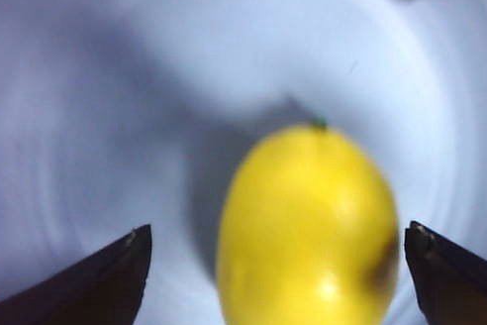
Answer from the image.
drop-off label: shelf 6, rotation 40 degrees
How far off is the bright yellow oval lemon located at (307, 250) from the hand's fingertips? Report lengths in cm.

1.3

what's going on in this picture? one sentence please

a blurry close-up of a yellow oval fruit with a dark patch on its side, resting on a pale bluish-white surface between two dark gripper tips.

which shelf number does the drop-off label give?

the label says shelf 6.

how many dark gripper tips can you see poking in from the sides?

two of them

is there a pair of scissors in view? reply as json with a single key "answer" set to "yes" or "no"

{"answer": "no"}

